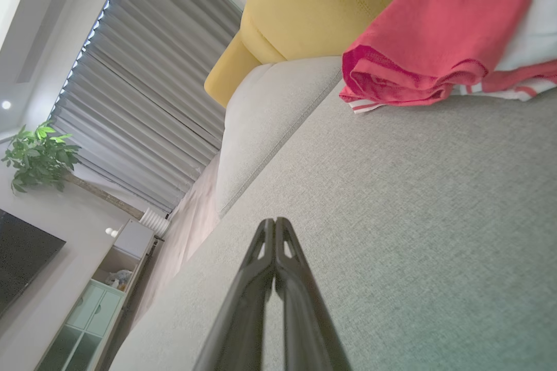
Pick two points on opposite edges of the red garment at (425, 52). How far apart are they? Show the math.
Physical size ≈ 10.6 cm
Edges: (344, 52), (503, 52)
Size in pixels = 503 - 344 = 159 px
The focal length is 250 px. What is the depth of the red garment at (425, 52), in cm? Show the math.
Distance from the camera = focal length × physical size / size in pixels = 250 × 10.6 / 159 = 16.7 cm
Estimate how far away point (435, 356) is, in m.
0.12
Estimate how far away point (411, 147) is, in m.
0.20
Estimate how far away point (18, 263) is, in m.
2.04
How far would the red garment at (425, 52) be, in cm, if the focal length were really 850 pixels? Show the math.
Distance from the camera = focal length × physical size / size in pixels = 850 × 10.6 / 159 = 56.7 cm
